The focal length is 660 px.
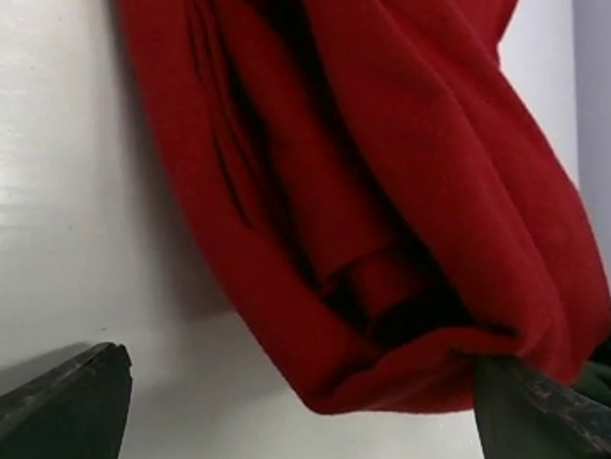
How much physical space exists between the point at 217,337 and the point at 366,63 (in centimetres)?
8.7

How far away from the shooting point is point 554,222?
177mm

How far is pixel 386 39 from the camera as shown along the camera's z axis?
0.498 ft

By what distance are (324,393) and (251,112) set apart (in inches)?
2.88

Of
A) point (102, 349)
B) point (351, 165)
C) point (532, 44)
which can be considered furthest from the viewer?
point (532, 44)

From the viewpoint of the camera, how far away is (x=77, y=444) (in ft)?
0.391

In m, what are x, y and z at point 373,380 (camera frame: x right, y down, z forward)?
(0.015, 0.034, 0.145)

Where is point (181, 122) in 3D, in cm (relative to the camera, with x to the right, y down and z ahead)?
(-2.9, -2.5, 16.3)

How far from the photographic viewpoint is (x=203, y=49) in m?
0.168

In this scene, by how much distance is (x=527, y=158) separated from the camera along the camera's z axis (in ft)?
0.591

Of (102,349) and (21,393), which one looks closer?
(21,393)

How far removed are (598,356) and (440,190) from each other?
4.00 inches

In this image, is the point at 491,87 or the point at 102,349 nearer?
the point at 102,349

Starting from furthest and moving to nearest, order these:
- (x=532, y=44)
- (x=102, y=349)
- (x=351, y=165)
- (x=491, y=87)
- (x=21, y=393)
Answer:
(x=532, y=44), (x=491, y=87), (x=351, y=165), (x=102, y=349), (x=21, y=393)

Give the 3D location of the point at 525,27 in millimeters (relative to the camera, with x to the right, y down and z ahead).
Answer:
(173, -158, 527)

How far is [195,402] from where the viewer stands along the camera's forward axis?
0.180 m

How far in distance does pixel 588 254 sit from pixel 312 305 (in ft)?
0.273

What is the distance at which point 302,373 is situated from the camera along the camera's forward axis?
154 millimetres

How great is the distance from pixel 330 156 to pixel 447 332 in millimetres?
51

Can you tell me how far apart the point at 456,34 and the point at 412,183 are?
60 mm

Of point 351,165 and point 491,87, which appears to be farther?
point 491,87

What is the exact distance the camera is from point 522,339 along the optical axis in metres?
0.136

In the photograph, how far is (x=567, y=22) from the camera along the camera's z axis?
2.253ft
